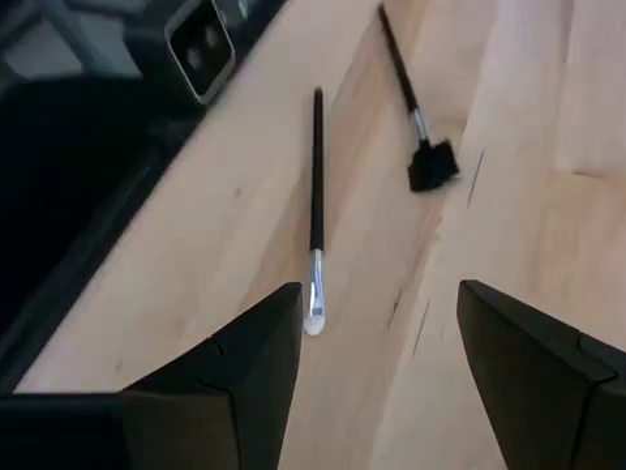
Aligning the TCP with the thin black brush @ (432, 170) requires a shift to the right.
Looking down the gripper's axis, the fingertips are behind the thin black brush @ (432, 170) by 10.8 cm.
